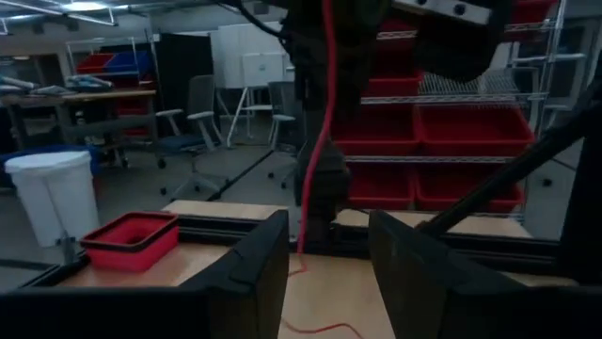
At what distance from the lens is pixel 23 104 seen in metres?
2.83

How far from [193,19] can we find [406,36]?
4611 millimetres

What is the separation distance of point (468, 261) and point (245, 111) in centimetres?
510.7

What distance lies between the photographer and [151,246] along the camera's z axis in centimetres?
47.0

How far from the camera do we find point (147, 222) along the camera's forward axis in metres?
0.55

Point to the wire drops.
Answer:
(325, 123)

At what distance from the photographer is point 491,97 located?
5.193ft

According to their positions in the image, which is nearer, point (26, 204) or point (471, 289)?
point (471, 289)

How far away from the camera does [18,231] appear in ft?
7.88

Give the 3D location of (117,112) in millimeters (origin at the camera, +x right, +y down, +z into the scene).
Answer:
(-2203, -705, 3578)

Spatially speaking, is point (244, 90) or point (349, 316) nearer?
point (349, 316)

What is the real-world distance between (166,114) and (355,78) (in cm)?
323.8

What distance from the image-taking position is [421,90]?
1599 millimetres

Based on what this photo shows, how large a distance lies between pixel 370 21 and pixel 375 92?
155.3 cm

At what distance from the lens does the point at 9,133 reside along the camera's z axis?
295.0 cm

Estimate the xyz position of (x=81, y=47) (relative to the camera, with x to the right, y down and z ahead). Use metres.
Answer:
(-3.294, -1.850, 4.472)

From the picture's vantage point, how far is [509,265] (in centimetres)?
43.3

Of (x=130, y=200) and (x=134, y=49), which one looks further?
(x=134, y=49)
